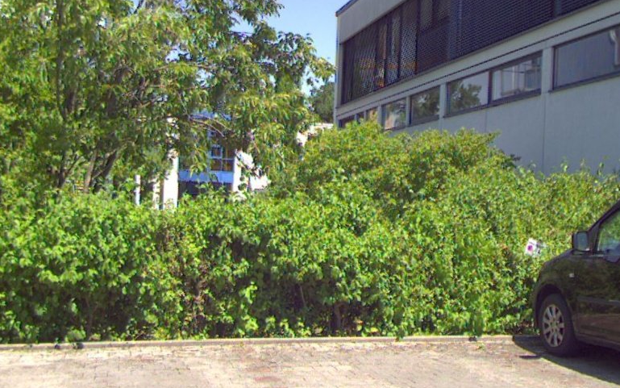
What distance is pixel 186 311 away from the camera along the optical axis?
847cm

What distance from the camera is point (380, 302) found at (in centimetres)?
880

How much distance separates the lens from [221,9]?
12714mm

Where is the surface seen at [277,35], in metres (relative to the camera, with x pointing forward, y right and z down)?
(11.96, -0.49, -2.29)

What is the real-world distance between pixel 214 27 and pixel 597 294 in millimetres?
6761

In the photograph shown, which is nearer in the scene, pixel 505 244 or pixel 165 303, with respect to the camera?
pixel 165 303

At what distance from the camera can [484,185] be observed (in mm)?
12159

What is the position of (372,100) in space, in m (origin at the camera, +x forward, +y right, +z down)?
(28.82, 2.26, -3.27)

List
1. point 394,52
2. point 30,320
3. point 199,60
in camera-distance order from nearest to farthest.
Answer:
point 30,320 < point 199,60 < point 394,52

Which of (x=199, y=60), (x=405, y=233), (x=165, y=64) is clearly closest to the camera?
(x=405, y=233)

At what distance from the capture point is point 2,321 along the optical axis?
25.7 ft

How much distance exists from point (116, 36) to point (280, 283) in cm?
313

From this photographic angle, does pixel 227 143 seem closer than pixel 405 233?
No

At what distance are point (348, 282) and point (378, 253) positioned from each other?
1.55 ft

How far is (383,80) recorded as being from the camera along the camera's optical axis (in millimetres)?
27555

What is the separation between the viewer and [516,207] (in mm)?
11390

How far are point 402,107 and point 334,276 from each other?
18006mm

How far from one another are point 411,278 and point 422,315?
0.64m

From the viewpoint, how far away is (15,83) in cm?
884

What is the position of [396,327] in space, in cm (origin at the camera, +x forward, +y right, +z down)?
(861, 93, 139)

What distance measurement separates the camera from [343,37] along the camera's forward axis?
3367cm

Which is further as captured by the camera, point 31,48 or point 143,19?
point 31,48

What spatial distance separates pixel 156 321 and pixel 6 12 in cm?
382
